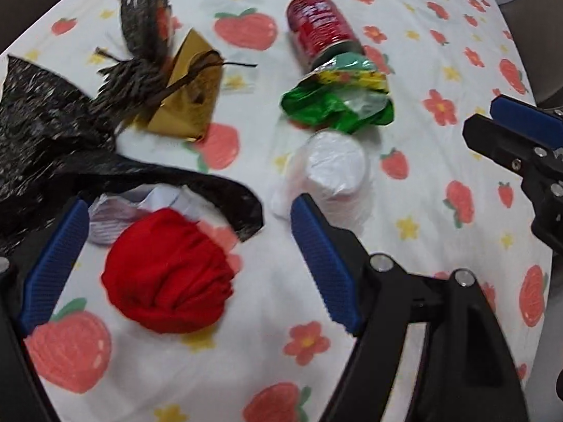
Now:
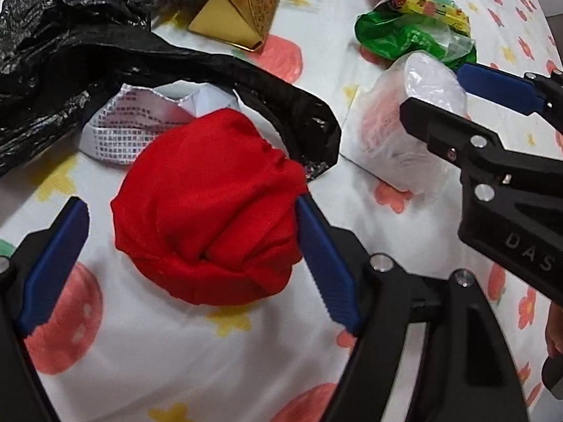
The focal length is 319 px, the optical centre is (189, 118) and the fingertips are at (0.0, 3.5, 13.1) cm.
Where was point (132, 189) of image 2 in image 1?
[116, 267]
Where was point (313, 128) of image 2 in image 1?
[241, 204]
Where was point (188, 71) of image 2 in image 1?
[145, 178]
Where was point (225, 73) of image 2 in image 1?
[171, 176]
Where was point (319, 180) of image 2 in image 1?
[255, 236]
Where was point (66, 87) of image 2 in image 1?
[63, 196]
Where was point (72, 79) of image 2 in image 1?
[66, 190]
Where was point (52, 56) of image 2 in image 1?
[49, 180]
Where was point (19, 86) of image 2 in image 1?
[31, 201]
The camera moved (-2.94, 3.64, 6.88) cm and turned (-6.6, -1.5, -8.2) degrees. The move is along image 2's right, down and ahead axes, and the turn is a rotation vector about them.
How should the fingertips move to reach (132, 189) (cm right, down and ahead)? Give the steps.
In image 1: (116, 267)
Lens distortion: too large to triangulate
Estimated depth ≈ 11.8 cm
Right of the camera = (x − centre x) × depth / focal length = (132 − 189) × 11.8 / 319 = -2.1 cm
Down from the camera = (y − centre y) × depth / focal length = (189 − 118) × 11.8 / 319 = 2.6 cm
Offset = (right, down, depth) − fingertips = (-2.1, 2.6, 11.8) − (0.0, 3.5, 13.1) = (-2.1, -0.9, -1.3) cm
Is that point where the fingertips would close? maybe
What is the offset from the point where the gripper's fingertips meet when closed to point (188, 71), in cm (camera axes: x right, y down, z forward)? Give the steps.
In image 1: (145, 178)
Lens distortion: small
Corrected for the turn = (145, 178) rotated by (6.6, 1.5, 8.2) degrees = (149, 134)
Parallax in y = 134 − 71 = 63 px
Pixels from centre = 134 − 118 = 16 px
Depth = (focal length × move down − pixels from centre × move ahead) / parallax = (319 × 3.64 − 16 × 6.88) / 63 = (1161.16 − 110.08) / 63 = 1051.08 / 63 = 16.7 cm
Right of the camera = (x − centre x) × depth / focal length = (188 − 189) × 16.7 / 319 = -0.1 cm
Down from the camera = (y − centre y) × depth / focal length = (71 − 118) × 16.7 / 319 = -2.5 cm
Offset = (right, down, depth) − fingertips = (-0.1, -2.5, 16.7) − (0.0, 3.5, 13.1) = (-0.1, -6.0, 3.6) cm
Is that point where the fingertips would close? no
